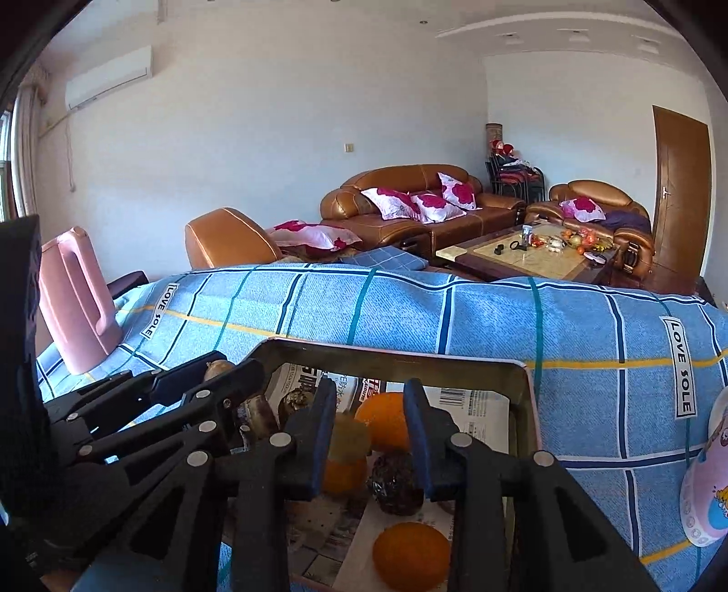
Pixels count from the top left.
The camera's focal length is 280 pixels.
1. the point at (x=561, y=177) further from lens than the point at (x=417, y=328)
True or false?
true
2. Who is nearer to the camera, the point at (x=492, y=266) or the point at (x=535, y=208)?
The point at (x=492, y=266) is closer to the camera.
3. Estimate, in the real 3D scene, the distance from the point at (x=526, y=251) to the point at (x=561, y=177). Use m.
The distance is about 2.74 m.
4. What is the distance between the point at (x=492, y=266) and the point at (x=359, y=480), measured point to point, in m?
Close to 1.24 m.
